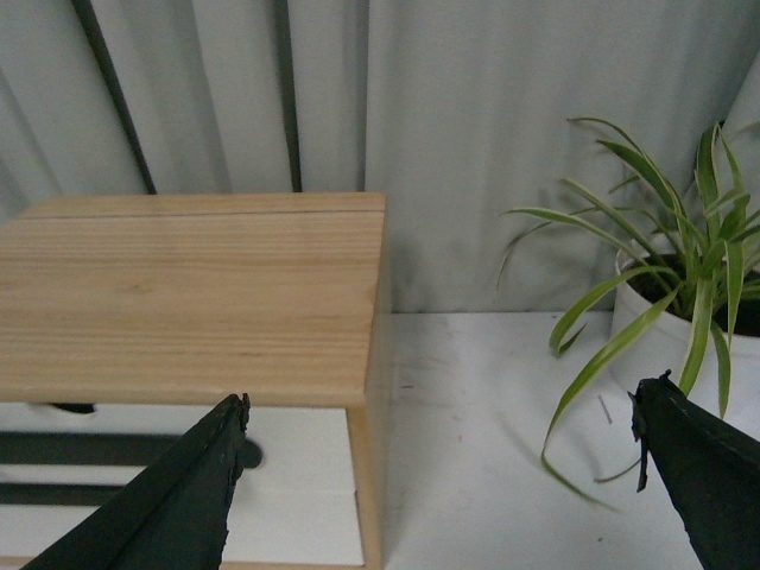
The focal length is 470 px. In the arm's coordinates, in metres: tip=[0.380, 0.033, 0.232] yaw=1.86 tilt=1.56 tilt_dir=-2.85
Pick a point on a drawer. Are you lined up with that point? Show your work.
Drawer: at (293, 515)
Where the gripper would land if it went straight down: below the image
Gap right in the image: about -0.071 m
Gap up in the image: about 0.118 m
Image right, in the arm's axes = (cos(yaw), sin(yaw)) = (cos(1.86), sin(1.86)) = (-0.285, 0.958)
Image up, in the arm's axes = (-sin(yaw), cos(yaw)) = (-0.958, -0.285)
Move = gap right * image right + gap up * image up = -0.071 * (-0.285, 0.958) + 0.118 * (-0.958, -0.285) = (-0.093, -0.102) m
Goal = tip + move = (0.380, 0.033) + (-0.093, -0.102) = (0.287, -0.069) m
Length of the move = sqrt((-0.093)^2 + (-0.102)^2) = 0.138 m
Lined up (within 0.02 m)? 0.138 >= 0.02, so no
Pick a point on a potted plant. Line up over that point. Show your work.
Potted plant: at (686, 261)
Where the gripper would land if it went straight down: below the image
Gap right in the image: about 0.278 m
Gap up in the image: about 0.322 m
Image right, in the arm's axes = (cos(yaw), sin(yaw)) = (cos(1.86), sin(1.86)) = (-0.285, 0.958)
Image up, in the arm's axes = (-sin(yaw), cos(yaw)) = (-0.958, -0.285)
Move = gap right * image right + gap up * image up = 0.278 * (-0.285, 0.958) + 0.322 * (-0.958, -0.285) = (-0.388, 0.175) m
Goal = tip + move = (0.380, 0.033) + (-0.388, 0.175) = (-0.008, 0.208) m
Length of the move = sqrt((-0.388)^2 + 0.175^2) = 0.426 m
Lined up before the move (within 0.02 m)? 0.426 >= 0.02, so no
